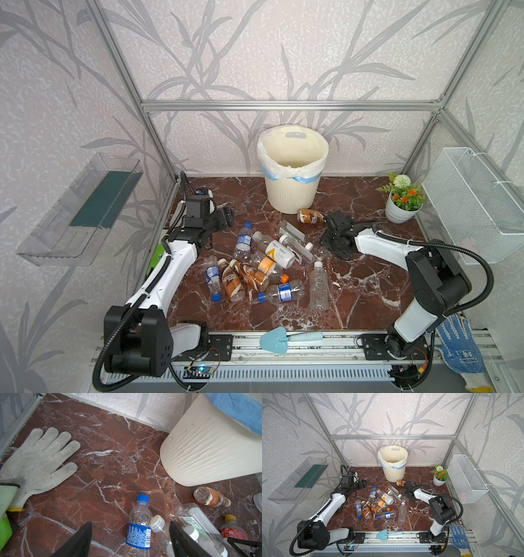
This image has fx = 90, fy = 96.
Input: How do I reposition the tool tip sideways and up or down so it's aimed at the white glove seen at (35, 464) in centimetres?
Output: left by 23.7; up by 0.5
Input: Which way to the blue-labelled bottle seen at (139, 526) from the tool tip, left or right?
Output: right
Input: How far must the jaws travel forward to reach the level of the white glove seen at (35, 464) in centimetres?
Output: 16.0
